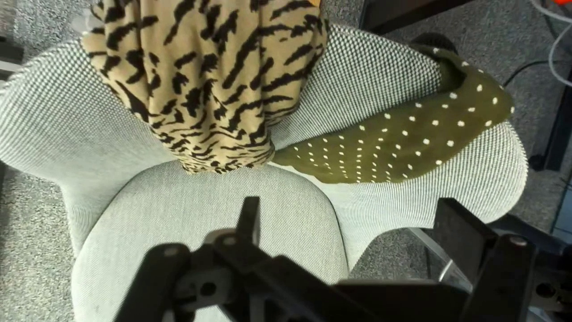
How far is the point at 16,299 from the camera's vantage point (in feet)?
3.21

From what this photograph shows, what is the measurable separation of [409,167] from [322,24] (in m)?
0.13

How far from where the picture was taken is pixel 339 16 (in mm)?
947

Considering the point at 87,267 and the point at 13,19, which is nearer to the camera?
the point at 87,267

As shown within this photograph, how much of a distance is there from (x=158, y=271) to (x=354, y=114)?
0.17 m

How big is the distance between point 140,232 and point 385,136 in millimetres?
390

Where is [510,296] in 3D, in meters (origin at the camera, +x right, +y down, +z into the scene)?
(0.056, 0.034, 0.083)

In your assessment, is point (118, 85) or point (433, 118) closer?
point (118, 85)

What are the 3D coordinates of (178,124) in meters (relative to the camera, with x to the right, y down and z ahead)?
(-0.063, -0.022, 0.190)

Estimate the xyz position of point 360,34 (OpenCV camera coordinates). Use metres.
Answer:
(0.041, -0.071, 0.180)

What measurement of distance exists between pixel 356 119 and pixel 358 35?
0.07m

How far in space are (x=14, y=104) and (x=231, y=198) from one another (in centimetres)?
33.3

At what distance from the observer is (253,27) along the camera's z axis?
15.6 cm

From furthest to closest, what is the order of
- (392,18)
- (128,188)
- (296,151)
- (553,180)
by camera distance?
(553,180), (392,18), (128,188), (296,151)

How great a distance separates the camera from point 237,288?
0.375 feet

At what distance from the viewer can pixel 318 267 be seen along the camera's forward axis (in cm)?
55.3

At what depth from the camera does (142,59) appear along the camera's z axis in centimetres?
15.1

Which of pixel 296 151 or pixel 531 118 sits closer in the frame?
pixel 296 151

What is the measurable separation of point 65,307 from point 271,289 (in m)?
1.22

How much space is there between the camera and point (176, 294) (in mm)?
93

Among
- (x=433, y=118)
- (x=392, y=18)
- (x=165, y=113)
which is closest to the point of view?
(x=165, y=113)

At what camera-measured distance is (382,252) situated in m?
1.22

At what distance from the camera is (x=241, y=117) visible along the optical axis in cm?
18.8
